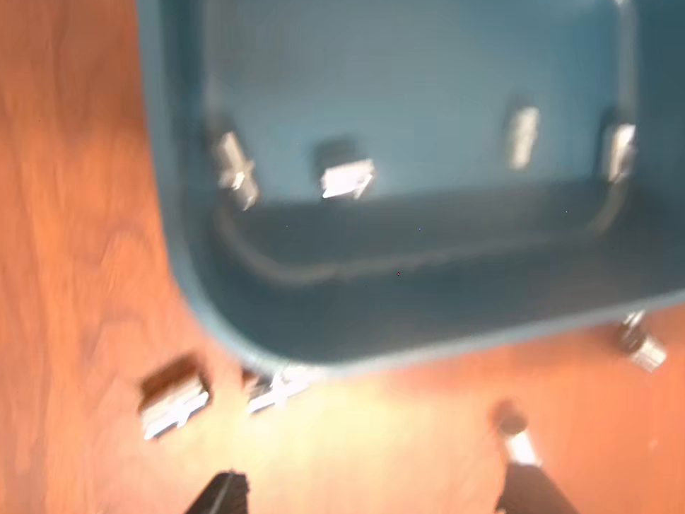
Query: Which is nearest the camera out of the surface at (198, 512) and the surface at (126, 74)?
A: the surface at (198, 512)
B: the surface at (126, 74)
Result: A
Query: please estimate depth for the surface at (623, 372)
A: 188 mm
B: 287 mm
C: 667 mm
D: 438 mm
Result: B
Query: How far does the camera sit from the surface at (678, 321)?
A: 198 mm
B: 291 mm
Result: B
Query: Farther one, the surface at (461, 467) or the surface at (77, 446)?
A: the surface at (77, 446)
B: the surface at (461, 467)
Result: B
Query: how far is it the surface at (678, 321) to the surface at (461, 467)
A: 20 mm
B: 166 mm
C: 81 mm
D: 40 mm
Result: B
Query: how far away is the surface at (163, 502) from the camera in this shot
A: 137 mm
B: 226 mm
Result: B
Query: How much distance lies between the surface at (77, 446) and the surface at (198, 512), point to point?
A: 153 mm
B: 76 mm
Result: A
